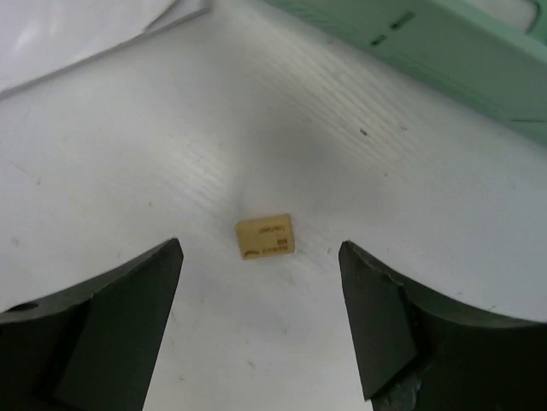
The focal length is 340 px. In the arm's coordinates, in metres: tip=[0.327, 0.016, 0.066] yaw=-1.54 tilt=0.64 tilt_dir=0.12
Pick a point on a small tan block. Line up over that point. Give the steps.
Small tan block: at (266, 237)
Spot straight below the gripper: (268, 218)
Error right in the picture: about -0.001 m
Error up in the picture: about -0.011 m
Picture right, in the arm's axes = (cos(yaw), sin(yaw)) = (cos(-1.54), sin(-1.54)) = (0.031, -1.000)
Picture up, in the arm's axes = (-sin(yaw), cos(yaw)) = (1.000, 0.031)
Move = error right * picture right + error up * picture up = -0.001 * (0.031, -1.000) + (-0.011) * (1.000, 0.031) = (-0.011, 0.001) m
New position = tip + move = (0.327, 0.016) + (-0.011, 0.001) = (0.316, 0.017) m
Distance to move = sqrt((-0.011)^2 + 0.001^2) = 0.011 m
Lined up before moving (within 0.02 m)? 0.011 < 0.02, so yes
